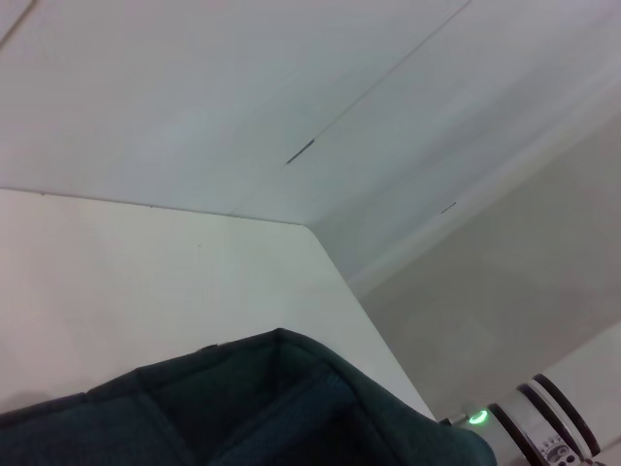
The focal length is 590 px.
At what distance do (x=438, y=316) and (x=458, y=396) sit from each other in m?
0.200

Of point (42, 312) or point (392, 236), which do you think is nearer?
point (42, 312)

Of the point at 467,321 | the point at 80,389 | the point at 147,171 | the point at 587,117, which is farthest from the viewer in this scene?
the point at 467,321

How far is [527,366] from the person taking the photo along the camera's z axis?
141.1 cm

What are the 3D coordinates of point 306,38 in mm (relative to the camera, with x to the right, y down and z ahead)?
(1, -162, 488)

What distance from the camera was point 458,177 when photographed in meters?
1.091

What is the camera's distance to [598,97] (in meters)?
1.106

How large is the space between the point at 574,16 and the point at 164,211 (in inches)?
21.38

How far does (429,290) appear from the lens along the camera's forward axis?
148.9 centimetres

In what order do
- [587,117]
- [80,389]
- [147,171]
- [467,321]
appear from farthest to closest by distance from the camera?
[467,321] → [587,117] → [147,171] → [80,389]

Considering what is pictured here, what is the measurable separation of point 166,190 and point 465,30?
0.346 meters

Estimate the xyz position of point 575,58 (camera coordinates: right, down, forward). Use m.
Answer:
(0.391, -0.256, 0.862)

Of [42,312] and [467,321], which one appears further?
[467,321]

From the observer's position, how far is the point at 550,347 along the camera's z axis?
1392 millimetres

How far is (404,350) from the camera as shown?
1516 mm

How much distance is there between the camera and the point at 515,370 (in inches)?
55.92

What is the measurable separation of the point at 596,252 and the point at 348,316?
2.590 feet

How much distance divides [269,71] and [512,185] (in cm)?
102.2

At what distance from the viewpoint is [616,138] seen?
1331mm

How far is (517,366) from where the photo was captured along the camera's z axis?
1.419 m

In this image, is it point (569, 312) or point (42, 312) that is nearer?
point (42, 312)

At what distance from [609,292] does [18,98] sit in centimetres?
131.2

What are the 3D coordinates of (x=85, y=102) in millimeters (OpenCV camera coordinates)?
(-156, -95, 425)
